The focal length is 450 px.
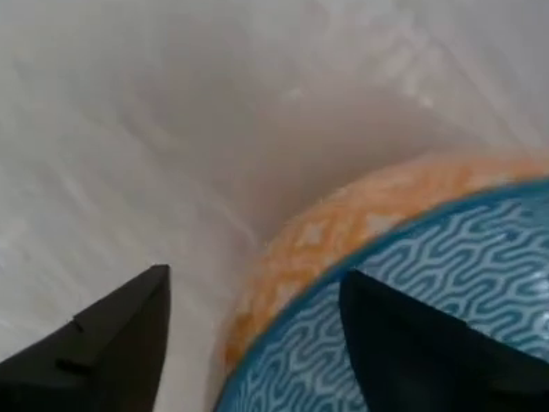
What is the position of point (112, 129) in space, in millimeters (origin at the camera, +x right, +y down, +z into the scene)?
(-44, -21, 118)

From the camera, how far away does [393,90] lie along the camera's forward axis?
0.426 ft

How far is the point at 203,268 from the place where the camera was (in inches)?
5.42

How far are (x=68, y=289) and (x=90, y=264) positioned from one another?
0.035ft

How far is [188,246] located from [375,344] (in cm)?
6.6

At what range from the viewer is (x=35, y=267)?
0.12 metres

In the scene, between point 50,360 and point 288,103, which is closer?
point 50,360

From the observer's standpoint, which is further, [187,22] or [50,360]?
[187,22]

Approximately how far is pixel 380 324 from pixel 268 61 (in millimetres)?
72

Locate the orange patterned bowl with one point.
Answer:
[324,235]

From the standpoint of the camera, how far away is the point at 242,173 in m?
0.13

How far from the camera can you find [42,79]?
10.8cm

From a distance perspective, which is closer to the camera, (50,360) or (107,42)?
(50,360)

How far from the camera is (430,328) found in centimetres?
7.6

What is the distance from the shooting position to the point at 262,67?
0.394 feet

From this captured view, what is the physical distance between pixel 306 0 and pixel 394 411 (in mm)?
96

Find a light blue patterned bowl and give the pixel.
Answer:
(461,303)

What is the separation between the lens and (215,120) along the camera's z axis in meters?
0.12

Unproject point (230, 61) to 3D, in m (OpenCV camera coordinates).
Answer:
(-0.012, -0.038, 0.118)
